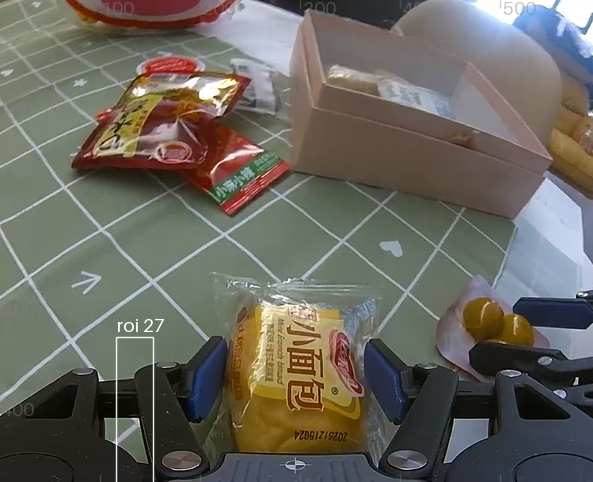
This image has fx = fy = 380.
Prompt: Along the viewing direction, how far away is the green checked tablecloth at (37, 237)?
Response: 176 millimeters

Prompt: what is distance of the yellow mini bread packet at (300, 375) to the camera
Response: 122 millimeters

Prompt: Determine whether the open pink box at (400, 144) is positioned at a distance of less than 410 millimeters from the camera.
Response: yes

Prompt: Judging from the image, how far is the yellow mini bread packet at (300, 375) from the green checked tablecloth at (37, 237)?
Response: 162 millimeters

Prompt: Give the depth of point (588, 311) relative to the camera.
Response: 171 millimeters

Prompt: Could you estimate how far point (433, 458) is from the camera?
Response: 59 millimeters

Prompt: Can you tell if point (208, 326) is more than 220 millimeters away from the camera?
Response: no

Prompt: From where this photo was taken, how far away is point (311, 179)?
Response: 259 millimeters

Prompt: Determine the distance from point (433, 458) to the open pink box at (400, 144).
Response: 217 millimeters

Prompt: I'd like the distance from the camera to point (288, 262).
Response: 208 millimeters

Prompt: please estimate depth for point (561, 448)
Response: 52 millimeters

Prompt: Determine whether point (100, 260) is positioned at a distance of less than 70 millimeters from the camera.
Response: no

